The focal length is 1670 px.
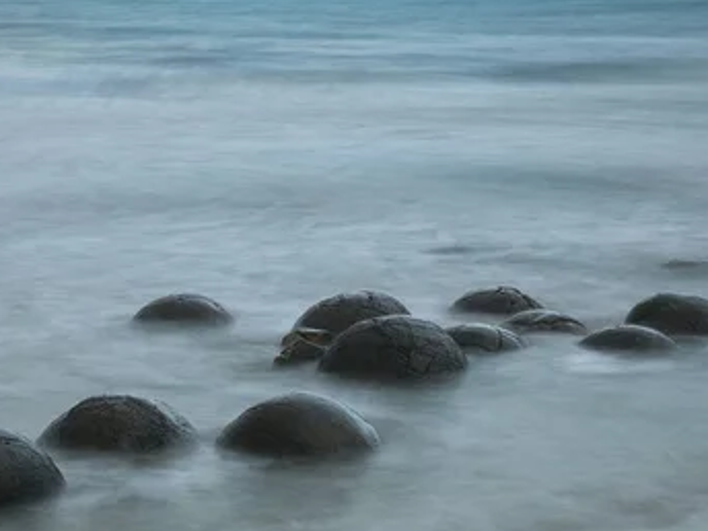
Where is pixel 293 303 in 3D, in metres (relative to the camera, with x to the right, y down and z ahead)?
(-0.40, 0.25, 11.00)

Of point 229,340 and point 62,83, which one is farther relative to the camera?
point 62,83

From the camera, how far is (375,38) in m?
63.4

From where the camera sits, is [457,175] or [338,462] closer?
[338,462]

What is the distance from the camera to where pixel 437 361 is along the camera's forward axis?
8342mm

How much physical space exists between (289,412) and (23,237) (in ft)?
25.1

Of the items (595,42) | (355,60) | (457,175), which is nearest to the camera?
(457,175)

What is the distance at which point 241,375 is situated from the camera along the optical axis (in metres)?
8.64

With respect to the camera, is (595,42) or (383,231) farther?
(595,42)

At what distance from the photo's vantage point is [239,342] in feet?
31.4

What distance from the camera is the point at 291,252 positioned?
43.8ft

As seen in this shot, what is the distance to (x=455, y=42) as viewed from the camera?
194 ft

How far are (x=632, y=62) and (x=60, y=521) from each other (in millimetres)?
40173

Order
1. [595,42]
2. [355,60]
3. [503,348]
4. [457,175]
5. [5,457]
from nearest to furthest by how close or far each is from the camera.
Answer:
[5,457], [503,348], [457,175], [355,60], [595,42]

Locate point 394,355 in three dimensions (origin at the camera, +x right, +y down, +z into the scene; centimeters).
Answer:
(20, 44, 829)

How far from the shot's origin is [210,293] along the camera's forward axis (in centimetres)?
1149

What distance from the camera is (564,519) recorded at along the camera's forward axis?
6.30 m

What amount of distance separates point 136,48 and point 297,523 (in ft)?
160

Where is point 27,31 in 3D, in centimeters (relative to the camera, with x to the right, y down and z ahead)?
(-1257, -900, 6397)

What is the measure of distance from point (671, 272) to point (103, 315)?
4282mm

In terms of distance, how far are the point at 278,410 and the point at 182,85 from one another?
98.5ft

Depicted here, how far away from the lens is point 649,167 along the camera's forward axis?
1982cm

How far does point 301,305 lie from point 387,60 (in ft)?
119
